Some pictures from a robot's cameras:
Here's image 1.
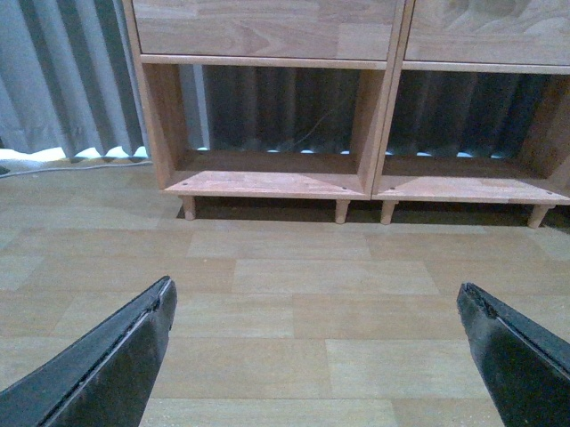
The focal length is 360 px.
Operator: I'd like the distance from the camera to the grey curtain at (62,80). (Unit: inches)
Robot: 46.8 inches.
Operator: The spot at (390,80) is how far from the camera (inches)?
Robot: 33.3 inches.
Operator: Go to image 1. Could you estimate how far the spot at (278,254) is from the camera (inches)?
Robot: 39.0 inches.
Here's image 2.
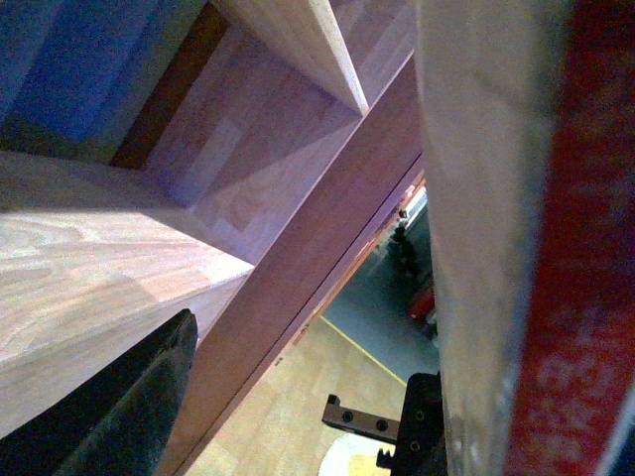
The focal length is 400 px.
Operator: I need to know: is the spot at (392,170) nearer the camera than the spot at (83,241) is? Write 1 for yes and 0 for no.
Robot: 0
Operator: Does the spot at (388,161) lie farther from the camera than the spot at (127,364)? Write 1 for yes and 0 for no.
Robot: 1
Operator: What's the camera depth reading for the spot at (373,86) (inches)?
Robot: 25.8 inches.
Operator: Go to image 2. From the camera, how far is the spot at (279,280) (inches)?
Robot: 29.3 inches.
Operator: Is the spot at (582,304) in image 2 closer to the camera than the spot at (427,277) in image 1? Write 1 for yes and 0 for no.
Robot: 1
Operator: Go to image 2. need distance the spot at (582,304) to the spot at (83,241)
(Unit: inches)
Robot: 18.3 inches.
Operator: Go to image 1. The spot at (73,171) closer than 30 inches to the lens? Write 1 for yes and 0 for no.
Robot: 0
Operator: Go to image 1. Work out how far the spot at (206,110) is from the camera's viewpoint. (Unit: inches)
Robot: 46.5 inches.
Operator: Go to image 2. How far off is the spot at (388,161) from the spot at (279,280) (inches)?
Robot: 11.6 inches.
